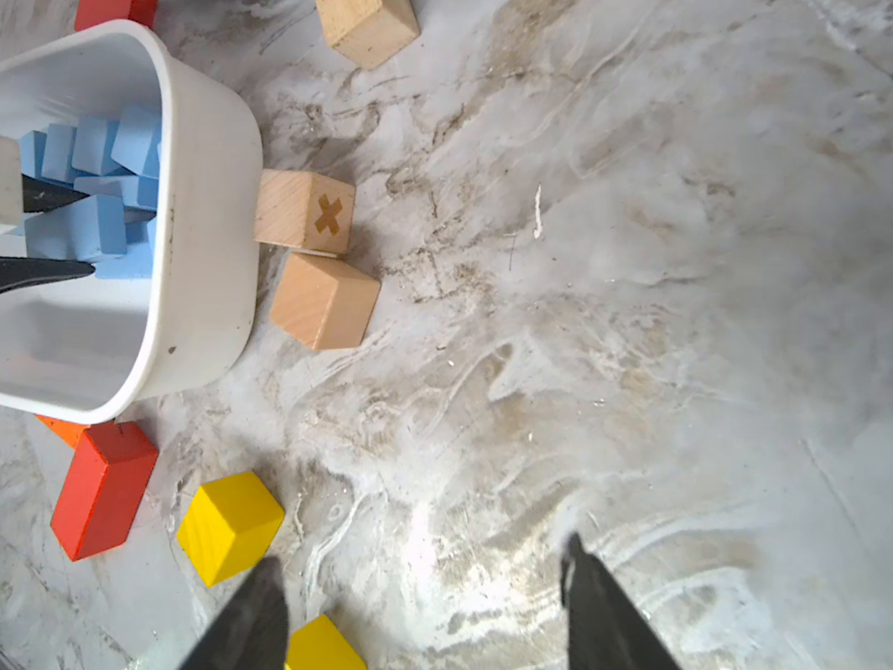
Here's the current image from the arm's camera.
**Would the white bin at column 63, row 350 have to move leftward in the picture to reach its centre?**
no

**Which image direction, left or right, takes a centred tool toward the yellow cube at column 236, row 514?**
left

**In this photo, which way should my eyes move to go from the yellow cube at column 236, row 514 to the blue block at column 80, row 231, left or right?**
left

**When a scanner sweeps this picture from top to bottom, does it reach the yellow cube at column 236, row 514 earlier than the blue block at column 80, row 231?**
no

